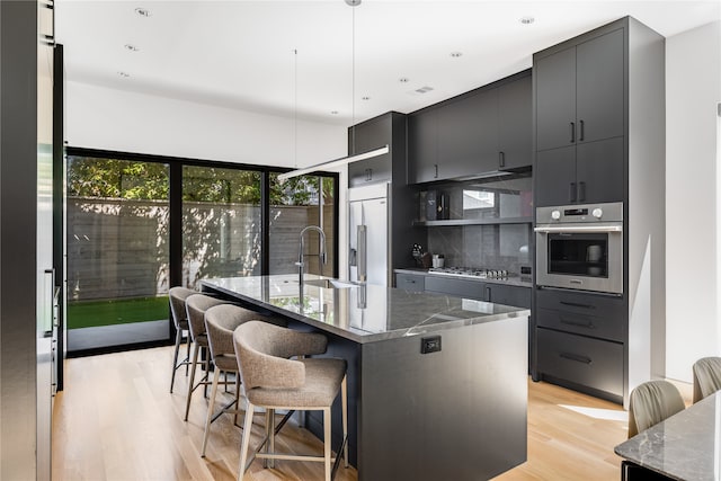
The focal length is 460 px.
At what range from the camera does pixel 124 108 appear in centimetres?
519

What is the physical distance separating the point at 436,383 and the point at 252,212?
14.6ft

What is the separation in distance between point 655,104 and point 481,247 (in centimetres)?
230

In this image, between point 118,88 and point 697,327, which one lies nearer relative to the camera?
point 697,327

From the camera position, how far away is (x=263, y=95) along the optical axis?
5.31 metres

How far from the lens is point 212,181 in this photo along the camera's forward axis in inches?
228

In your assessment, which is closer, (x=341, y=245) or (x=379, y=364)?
(x=379, y=364)

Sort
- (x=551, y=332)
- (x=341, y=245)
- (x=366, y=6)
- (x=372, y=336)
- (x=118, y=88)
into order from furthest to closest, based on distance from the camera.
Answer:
(x=341, y=245), (x=118, y=88), (x=551, y=332), (x=366, y=6), (x=372, y=336)

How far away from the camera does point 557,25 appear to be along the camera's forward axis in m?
3.55

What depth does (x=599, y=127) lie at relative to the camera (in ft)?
11.8

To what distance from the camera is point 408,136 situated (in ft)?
19.9

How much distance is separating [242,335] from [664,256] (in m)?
3.43

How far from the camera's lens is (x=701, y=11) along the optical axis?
10.9 feet

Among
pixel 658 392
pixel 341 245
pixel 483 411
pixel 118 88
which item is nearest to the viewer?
pixel 658 392

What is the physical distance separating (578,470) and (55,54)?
463cm

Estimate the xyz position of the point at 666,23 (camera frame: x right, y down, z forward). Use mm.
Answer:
(2340, -1663, 3510)

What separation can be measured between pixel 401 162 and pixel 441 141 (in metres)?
0.69

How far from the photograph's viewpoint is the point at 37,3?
1.09m

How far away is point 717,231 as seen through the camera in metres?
3.49

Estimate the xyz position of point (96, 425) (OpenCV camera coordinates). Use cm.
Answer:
(-178, 125, 309)

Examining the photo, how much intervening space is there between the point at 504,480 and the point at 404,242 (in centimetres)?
379

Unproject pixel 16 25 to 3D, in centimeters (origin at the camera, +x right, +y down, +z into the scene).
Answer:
(-77, -48, 103)

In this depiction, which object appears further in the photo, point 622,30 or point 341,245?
point 341,245
